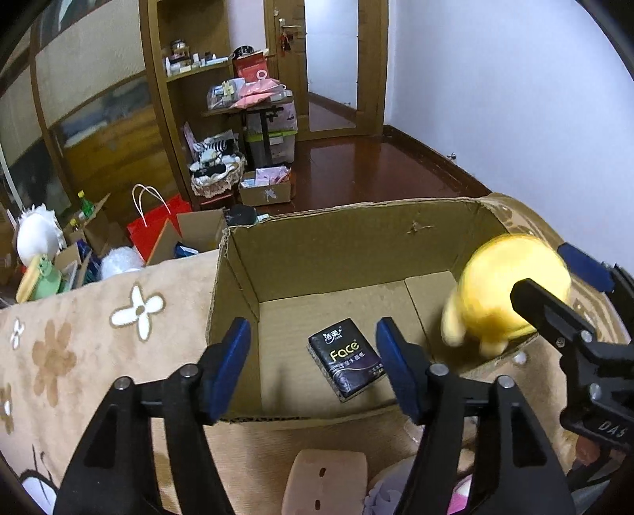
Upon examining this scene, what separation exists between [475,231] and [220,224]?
2.100 ft

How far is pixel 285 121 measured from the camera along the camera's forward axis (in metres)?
1.19

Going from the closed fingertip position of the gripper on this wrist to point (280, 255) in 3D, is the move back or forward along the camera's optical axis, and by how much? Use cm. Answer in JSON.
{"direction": "forward", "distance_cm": 8.4}

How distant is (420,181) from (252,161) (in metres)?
1.02

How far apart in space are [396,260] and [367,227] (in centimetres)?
5.7

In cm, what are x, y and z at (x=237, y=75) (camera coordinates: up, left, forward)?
(109.2, 45.1, 109.7)

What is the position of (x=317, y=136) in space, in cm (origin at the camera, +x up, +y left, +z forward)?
(96.2, -3.1, 175.4)

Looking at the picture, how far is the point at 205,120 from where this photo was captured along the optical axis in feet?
3.46

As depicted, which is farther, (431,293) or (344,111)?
(344,111)

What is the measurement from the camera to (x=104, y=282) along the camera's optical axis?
0.29 meters

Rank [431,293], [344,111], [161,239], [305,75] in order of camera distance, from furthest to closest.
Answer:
[344,111] → [305,75] → [161,239] → [431,293]

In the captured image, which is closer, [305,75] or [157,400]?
[157,400]

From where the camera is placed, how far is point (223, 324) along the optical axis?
0.14m

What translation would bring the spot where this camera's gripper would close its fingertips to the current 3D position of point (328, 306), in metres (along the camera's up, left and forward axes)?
(-0.015, -0.015, 0.123)

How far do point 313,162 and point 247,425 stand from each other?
1.54 m

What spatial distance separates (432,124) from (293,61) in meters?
1.03

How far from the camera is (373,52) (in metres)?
1.30

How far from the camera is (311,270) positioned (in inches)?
9.25

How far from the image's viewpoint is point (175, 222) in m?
0.69

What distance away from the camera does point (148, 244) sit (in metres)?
0.64

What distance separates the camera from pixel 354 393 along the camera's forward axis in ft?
0.57

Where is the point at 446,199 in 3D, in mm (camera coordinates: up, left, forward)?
(56, -123, 199)

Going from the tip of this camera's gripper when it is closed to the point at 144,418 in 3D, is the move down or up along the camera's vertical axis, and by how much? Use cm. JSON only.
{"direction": "down", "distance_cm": 1.8}

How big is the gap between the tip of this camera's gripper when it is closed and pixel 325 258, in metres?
0.10

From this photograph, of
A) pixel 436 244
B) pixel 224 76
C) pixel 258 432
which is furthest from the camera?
pixel 224 76

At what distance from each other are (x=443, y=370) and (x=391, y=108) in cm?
215.4

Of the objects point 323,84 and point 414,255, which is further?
point 323,84
